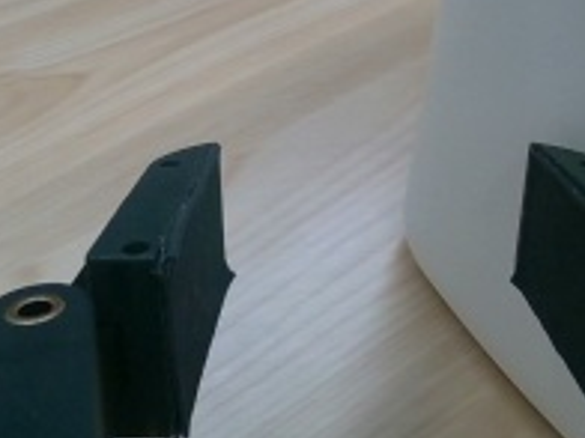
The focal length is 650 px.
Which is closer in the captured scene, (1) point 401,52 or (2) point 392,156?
(2) point 392,156

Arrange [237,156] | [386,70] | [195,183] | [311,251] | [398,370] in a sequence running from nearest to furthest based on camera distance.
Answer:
[195,183]
[398,370]
[311,251]
[237,156]
[386,70]

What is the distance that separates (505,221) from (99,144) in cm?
12.6

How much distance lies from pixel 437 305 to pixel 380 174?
0.046 m

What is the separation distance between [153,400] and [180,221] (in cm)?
2.2

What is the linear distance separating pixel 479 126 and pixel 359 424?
2.77 inches

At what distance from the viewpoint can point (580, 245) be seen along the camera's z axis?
0.087 m

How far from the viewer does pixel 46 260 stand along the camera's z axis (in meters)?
0.171

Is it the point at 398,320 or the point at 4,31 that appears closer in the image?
the point at 398,320

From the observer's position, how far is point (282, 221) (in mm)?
180

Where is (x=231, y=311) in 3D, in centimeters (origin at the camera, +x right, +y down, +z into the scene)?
(-1.5, 2.3, 16.2)

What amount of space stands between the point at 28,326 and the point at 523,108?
0.273ft

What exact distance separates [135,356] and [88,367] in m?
0.015

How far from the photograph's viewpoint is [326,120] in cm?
20.5

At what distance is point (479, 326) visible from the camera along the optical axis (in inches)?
5.88

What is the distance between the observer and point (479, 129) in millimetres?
123

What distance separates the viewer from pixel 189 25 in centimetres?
23.6

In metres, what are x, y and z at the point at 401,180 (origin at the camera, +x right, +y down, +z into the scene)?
(0.032, -0.012, 0.190)

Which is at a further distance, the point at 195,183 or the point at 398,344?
the point at 398,344

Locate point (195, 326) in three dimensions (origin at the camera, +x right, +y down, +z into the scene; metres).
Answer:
(-0.013, 0.015, 0.089)

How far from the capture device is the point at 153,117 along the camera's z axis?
20.5 cm

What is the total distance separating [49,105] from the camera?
20.7 cm

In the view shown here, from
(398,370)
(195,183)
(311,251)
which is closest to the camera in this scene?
(195,183)
